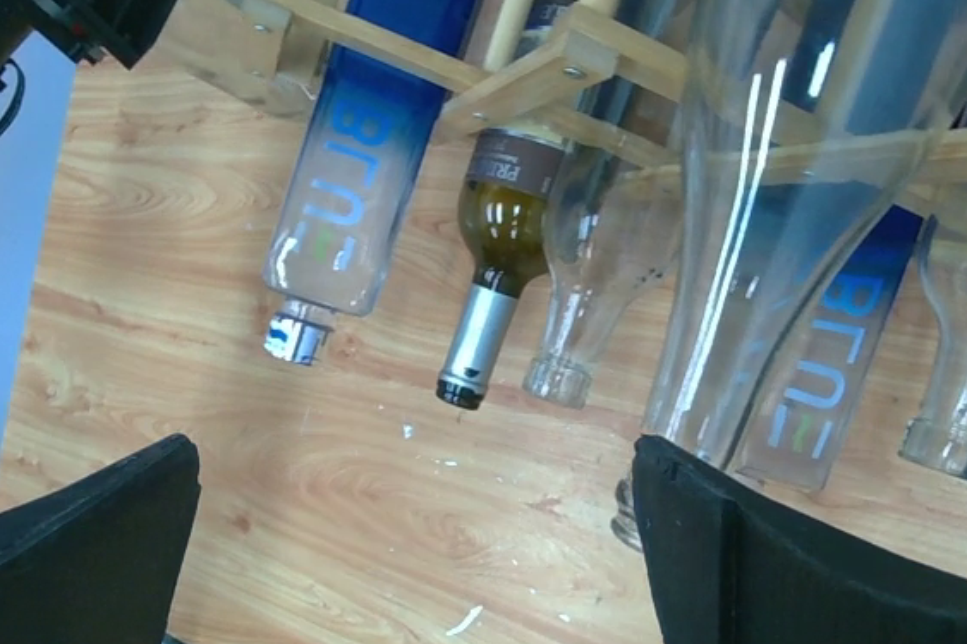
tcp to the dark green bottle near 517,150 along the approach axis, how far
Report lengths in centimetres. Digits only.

24.8

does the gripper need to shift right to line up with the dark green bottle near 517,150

yes

